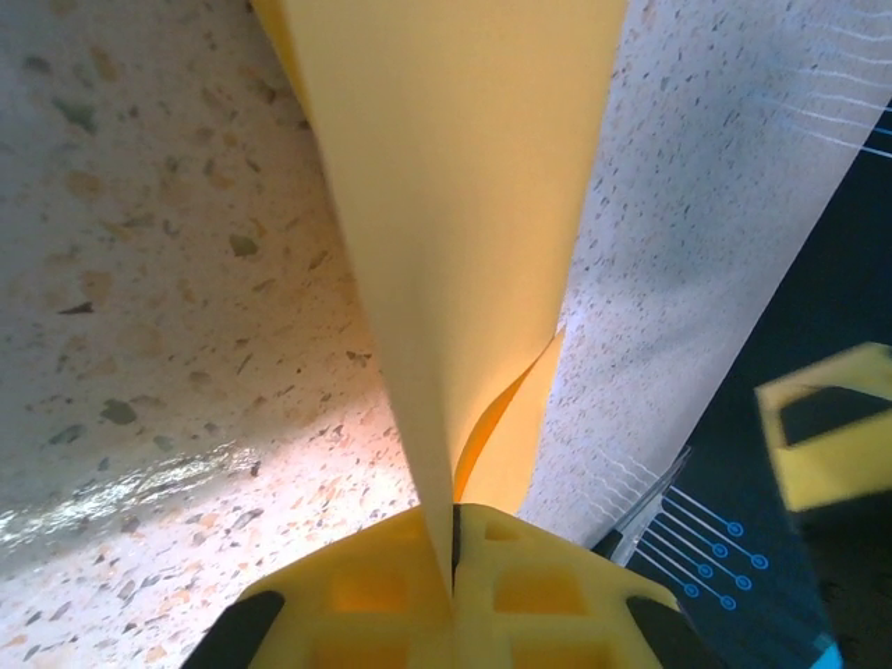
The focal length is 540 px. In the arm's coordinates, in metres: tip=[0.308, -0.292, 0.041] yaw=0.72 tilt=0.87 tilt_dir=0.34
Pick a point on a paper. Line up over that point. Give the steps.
Paper: pixel (460, 108)
Going straight down, the gripper lands at: (342, 436)
Gap right in the picture: about 0.030 m
Gap up in the picture: about 0.058 m
Picture right, in the arm's axes = (cos(yaw), sin(yaw)) = (cos(0.72), sin(0.72)) = (0.752, 0.659)
Picture up, in the arm's axes = (-sin(yaw), cos(yaw)) = (-0.659, 0.752)
Move = gap right * picture right + gap up * picture up = 0.030 * (0.752, 0.659) + 0.058 * (-0.659, 0.752) = (-0.016, 0.063) m
Goal = tip + move = (0.308, -0.292) + (-0.016, 0.063) = (0.292, -0.229) m
Length of the move = sqrt((-0.016)^2 + 0.063^2) = 0.065 m
Lined up to begin with (within 0.02 m)? 0.065 >= 0.02, so no
